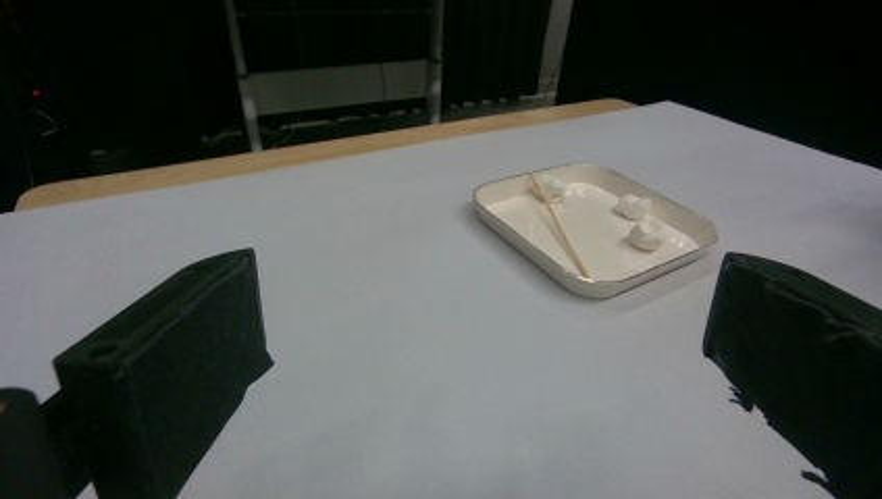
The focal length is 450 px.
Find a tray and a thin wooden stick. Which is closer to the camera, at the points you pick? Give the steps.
Tray: at (583, 285), depth ~ 28.6 cm
Thin wooden stick: at (560, 235), depth ~ 35.5 cm
Compare the depths: 28.6 < 35.5
Answer: tray
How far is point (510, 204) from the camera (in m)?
0.393
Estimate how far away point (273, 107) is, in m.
1.675
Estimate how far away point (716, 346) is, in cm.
8.5
